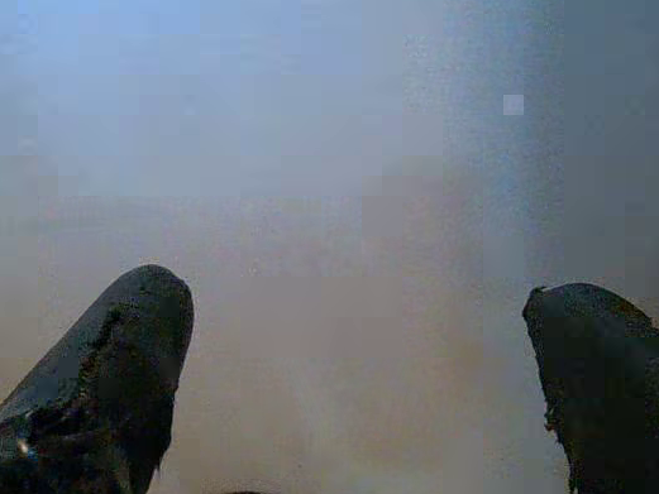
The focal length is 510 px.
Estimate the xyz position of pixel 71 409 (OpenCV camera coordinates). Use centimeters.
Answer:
(-3.1, 1.9, 6.1)

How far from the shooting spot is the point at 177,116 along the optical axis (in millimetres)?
295

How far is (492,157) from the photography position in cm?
29.1

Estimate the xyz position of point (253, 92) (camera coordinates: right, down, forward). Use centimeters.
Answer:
(-4.1, -8.3, 28.0)

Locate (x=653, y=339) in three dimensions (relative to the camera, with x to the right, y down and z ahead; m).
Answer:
(0.048, 0.014, 0.077)

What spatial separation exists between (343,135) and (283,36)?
63mm

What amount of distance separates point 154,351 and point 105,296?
14 mm

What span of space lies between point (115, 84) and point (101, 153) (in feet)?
0.17

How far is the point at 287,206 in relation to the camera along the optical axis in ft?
1.09

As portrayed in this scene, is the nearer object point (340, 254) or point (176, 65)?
point (176, 65)

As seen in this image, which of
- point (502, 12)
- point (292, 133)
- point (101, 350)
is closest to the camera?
point (101, 350)

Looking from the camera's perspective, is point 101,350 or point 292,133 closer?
point 101,350

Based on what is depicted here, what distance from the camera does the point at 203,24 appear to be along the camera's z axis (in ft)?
0.85

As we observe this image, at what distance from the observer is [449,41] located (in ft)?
0.83

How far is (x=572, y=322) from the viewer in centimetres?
8.9

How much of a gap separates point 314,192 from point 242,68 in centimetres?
8.6

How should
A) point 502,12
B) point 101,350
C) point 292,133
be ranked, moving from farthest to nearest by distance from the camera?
point 292,133
point 502,12
point 101,350

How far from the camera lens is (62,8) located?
0.26 meters

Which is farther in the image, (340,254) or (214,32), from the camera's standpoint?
(340,254)

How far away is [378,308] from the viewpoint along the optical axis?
15.18 inches

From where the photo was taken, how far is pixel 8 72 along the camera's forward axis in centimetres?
28.9

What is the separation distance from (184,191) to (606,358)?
0.961ft

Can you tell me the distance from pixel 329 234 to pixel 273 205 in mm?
42
